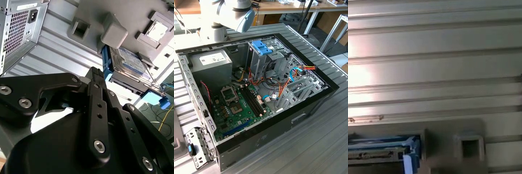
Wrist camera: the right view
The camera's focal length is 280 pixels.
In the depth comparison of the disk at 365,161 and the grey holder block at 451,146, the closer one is the disk.
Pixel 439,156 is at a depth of 36.3 cm.
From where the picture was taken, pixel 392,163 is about 21.3 cm away.
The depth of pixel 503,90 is 37.6 cm.
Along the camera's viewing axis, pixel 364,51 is 38.0 cm out.
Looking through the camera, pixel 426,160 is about 36.2 cm away.
